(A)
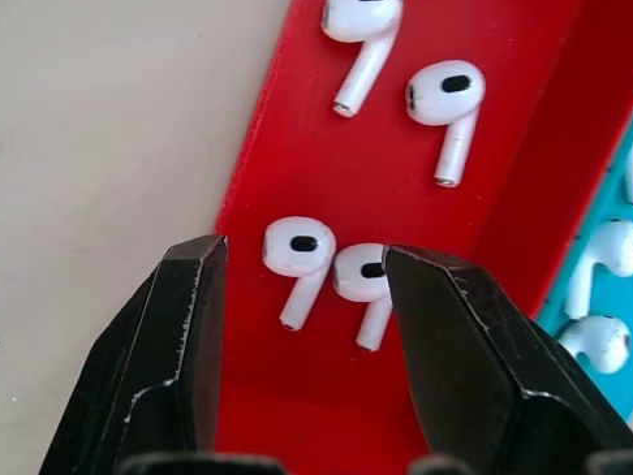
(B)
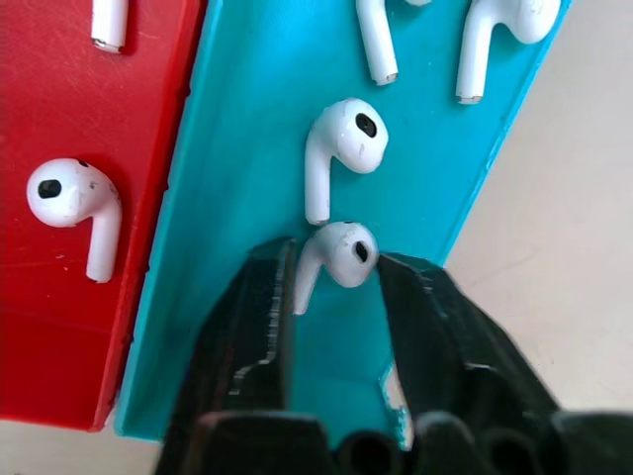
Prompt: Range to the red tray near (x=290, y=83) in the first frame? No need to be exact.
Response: approx. 5 inches

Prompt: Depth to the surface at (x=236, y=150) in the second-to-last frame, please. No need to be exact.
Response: approx. 5 inches

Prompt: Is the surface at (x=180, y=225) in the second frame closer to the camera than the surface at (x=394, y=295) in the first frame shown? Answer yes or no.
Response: yes

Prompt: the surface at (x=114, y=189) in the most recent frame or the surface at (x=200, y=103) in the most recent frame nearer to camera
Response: the surface at (x=200, y=103) in the most recent frame

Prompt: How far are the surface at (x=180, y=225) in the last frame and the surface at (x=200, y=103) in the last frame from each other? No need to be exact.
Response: approx. 1 inch

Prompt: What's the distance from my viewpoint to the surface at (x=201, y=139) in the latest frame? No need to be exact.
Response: approx. 3 inches

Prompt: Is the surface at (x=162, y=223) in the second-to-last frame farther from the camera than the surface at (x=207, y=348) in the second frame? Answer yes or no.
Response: yes

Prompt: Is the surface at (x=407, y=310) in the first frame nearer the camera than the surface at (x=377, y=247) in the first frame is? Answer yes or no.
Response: yes

